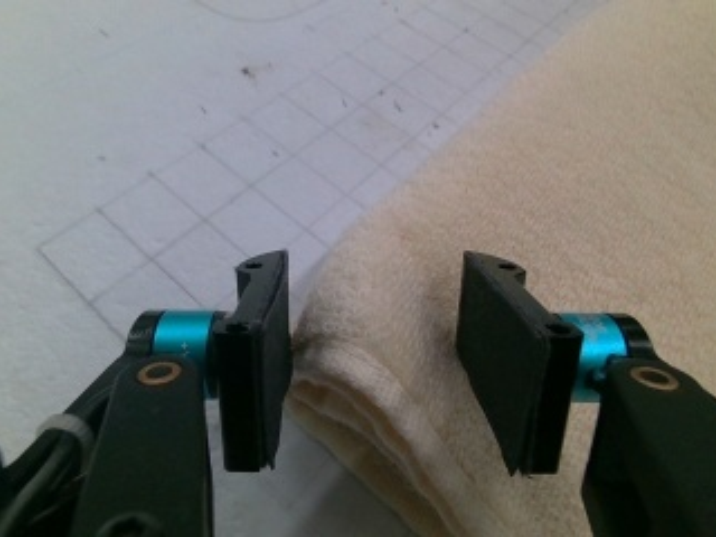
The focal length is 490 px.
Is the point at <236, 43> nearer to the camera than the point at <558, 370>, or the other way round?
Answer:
The point at <558, 370>
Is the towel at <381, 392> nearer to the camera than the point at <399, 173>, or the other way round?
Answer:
The towel at <381, 392>
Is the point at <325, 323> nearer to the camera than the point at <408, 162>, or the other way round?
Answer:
The point at <325, 323>
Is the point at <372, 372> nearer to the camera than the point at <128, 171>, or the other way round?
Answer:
The point at <372, 372>
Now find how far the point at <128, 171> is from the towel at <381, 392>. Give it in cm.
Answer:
Approximately 10.7 cm
